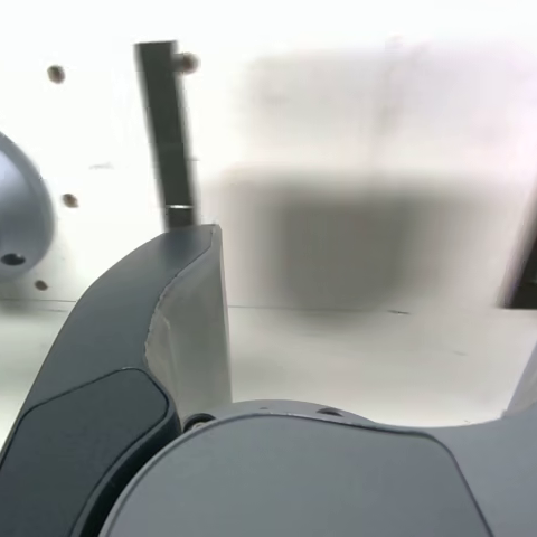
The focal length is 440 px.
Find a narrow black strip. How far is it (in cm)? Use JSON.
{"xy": [163, 106], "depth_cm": 21.0}
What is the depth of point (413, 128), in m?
0.200
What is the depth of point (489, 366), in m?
0.273
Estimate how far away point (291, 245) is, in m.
0.243
